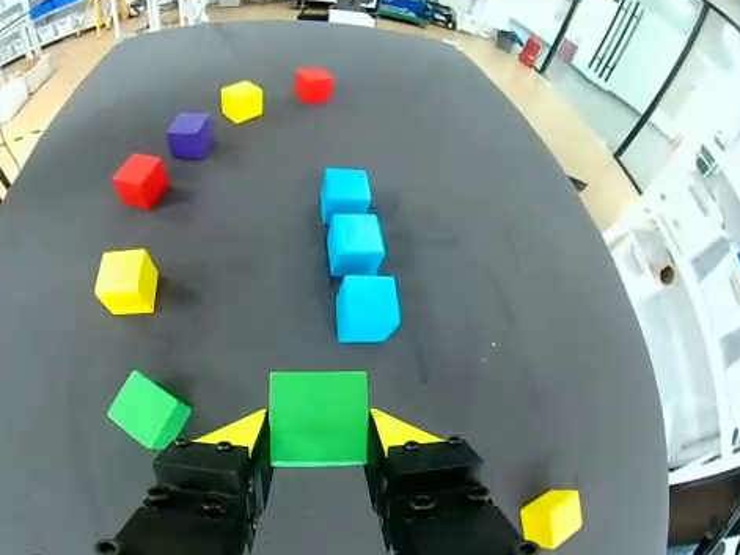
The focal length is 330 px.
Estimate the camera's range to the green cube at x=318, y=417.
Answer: 0.094 metres
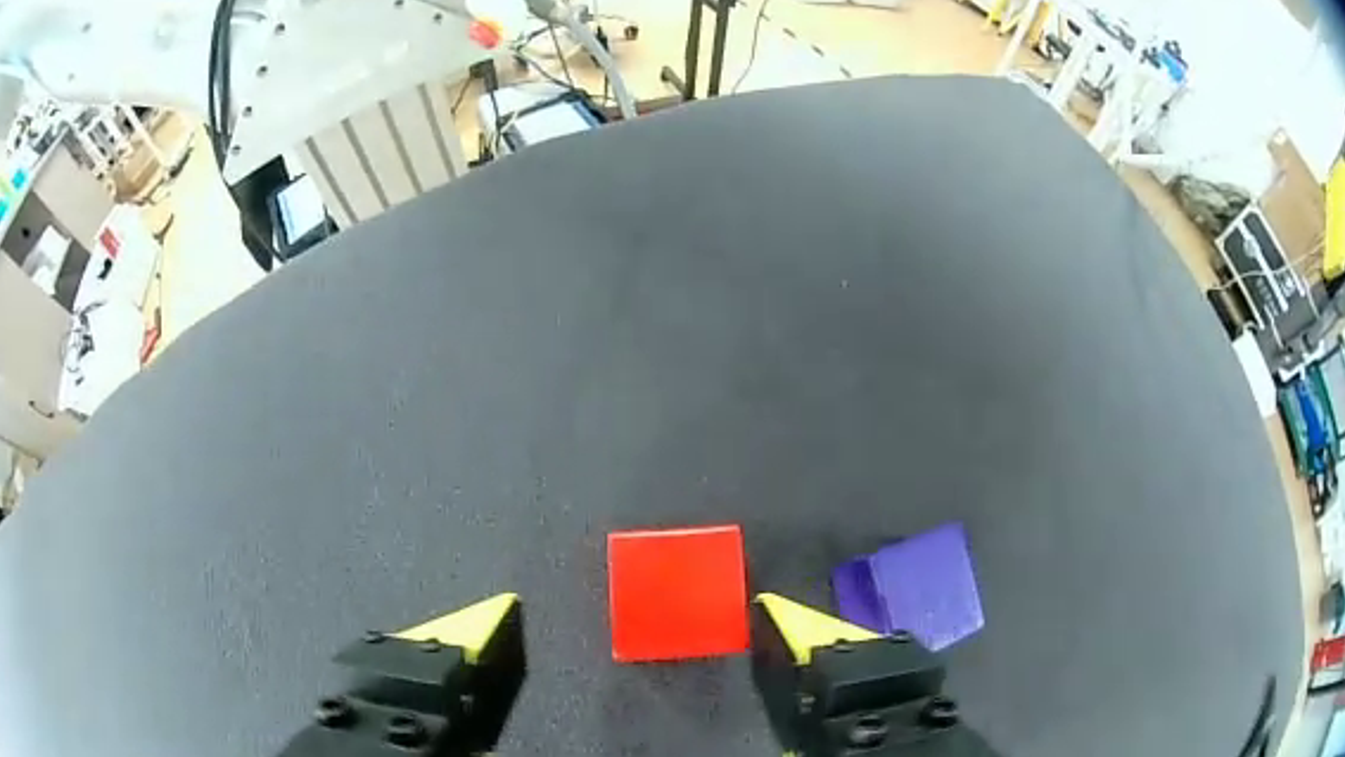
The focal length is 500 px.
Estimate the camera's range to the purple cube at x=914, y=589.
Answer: 0.106 metres
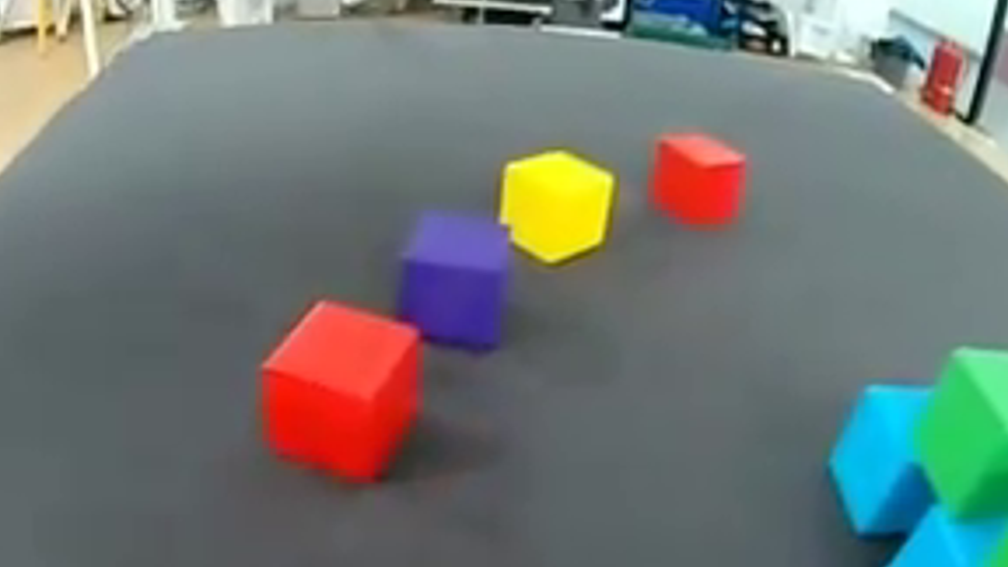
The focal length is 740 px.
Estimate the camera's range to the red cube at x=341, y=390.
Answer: 0.170 metres
